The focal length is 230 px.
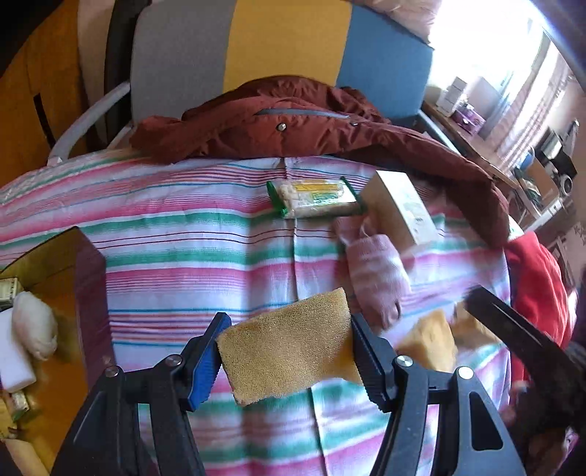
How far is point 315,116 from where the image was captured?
0.265m

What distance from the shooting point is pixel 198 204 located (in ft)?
0.760

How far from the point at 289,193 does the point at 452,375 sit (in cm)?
21.2

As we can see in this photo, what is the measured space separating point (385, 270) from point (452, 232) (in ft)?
0.756

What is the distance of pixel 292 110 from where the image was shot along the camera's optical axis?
0.248m

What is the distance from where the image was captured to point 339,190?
25.6 cm

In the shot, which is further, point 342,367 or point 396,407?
point 342,367

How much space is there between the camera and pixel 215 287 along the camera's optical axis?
19.4 centimetres

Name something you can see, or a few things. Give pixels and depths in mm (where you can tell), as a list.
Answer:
- yellow sponge (293, 352): 94 mm
- striped cloth (183, 264): 195 mm
- dark box (73, 278)

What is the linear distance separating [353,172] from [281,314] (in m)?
0.279

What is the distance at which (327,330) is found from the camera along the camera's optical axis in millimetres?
102

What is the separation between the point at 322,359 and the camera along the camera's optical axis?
9.5 cm

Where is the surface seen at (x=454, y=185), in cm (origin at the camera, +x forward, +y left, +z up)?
(32.9, -31.7, 13.4)

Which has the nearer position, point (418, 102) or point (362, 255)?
point (362, 255)

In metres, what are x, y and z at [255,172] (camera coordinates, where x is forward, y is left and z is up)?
(0.277, 0.042, 0.108)

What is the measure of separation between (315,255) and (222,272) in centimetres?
9.2

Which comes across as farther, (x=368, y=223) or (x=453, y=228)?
(x=453, y=228)

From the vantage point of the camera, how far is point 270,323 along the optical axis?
0.099 m
